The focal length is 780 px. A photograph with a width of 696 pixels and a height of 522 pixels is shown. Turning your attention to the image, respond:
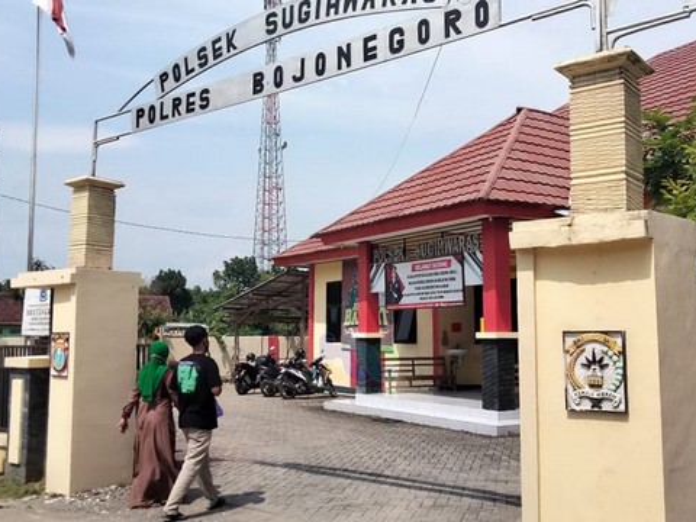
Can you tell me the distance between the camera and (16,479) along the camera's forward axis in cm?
879

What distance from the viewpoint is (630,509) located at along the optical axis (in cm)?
425

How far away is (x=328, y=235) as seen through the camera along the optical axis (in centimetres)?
1481

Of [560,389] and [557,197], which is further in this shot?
[557,197]

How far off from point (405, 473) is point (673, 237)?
5.01 m

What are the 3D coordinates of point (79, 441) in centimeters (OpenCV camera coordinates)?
(-286, 192, 827)

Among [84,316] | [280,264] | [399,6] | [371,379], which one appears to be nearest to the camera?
[399,6]

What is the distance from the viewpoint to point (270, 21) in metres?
7.81

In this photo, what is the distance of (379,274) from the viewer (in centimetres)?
1418

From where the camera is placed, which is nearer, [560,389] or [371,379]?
[560,389]

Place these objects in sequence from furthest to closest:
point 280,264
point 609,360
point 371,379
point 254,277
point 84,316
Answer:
point 254,277
point 280,264
point 371,379
point 84,316
point 609,360

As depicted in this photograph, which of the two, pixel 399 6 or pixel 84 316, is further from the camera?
pixel 84 316

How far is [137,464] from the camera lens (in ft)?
29.0

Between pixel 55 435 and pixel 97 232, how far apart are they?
2.27 meters

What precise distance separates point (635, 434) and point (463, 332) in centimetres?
1319

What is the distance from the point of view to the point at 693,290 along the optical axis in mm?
4625

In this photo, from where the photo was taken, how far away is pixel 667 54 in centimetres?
1569

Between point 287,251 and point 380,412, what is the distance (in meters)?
7.39

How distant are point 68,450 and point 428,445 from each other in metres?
4.70

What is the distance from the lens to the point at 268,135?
1716 inches

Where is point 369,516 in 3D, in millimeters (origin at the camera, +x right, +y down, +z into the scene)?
(186, 2257, 6843)

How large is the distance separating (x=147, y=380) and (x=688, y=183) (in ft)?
18.2

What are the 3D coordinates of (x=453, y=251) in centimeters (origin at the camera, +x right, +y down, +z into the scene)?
(171, -15, 1263)
